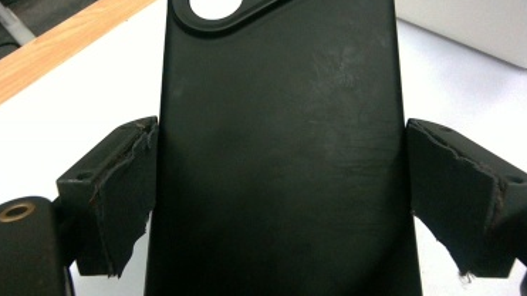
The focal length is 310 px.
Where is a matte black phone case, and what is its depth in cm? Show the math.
Position in the image: (283, 218)
Edges: (161, 125), (402, 125)
Span in pixels = 402 - 161 = 241 px
Physical span: about 6.7 cm
Distance from the camera = focal length * physical span / span in pixels = 310 * 6.7 / 241 = 8.6 cm
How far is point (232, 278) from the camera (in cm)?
7.7
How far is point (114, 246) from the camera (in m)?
0.069
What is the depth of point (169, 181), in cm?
8.3
